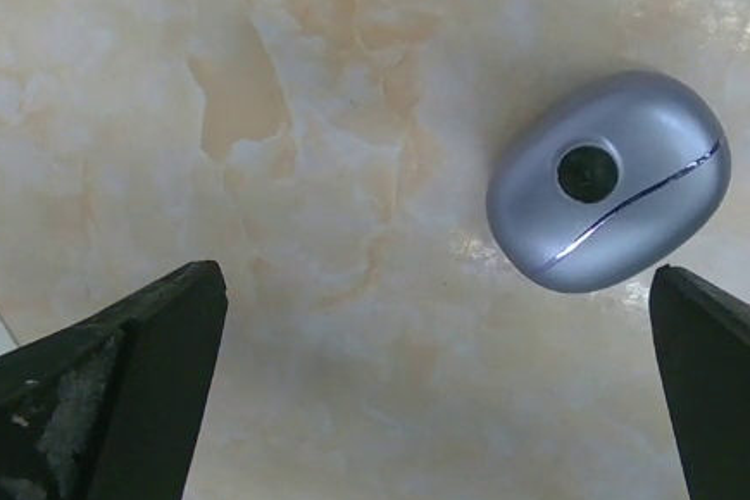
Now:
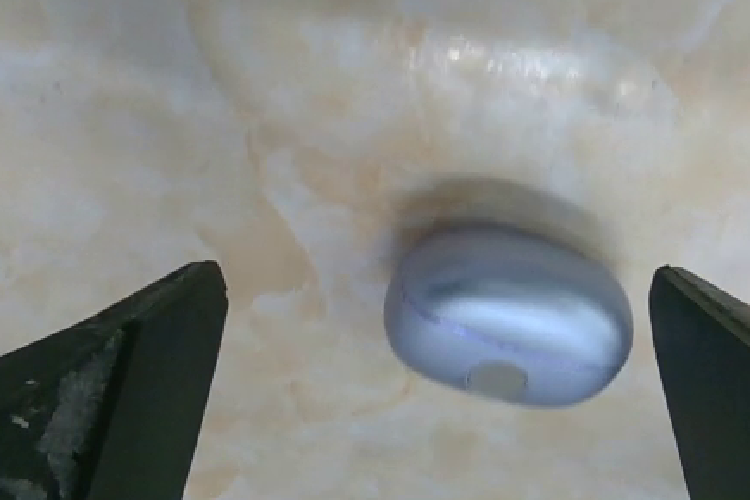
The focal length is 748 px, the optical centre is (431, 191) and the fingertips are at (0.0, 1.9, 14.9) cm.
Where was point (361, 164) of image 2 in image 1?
out of view
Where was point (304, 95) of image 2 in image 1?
out of view
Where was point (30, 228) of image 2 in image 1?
[48, 56]
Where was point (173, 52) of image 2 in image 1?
out of view
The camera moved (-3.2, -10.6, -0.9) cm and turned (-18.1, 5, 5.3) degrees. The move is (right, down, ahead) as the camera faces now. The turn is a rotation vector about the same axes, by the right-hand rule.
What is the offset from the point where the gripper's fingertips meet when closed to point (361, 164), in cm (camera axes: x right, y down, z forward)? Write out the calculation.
In image 1: out of view, so can't triangulate
Depth: about 18.4 cm
Right of the camera = (x - centre x) * depth / focal length = (361 - 431) * 18.4 / 748 = -1.7 cm
Down from the camera = (y - centre y) * depth / focal length = (164 - 191) * 18.4 / 748 = -0.7 cm
Offset = (right, down, depth) - fingertips = (-1.7, -0.7, 18.4) - (0.0, 1.9, 14.9) = (-1.7, -2.6, 3.5) cm
Between the fingers? no
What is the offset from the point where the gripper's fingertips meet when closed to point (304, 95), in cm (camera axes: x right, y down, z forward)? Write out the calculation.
In image 1: out of view, so can't triangulate
Depth: about 17.4 cm
Right of the camera = (x - centre x) * depth / focal length = (304 - 431) * 17.4 / 748 = -3.0 cm
Down from the camera = (y - centre y) * depth / focal length = (95 - 191) * 17.4 / 748 = -2.2 cm
Offset = (right, down, depth) - fingertips = (-3.0, -2.2, 17.4) - (0.0, 1.9, 14.9) = (-3.0, -4.1, 2.5) cm
Between the fingers? no
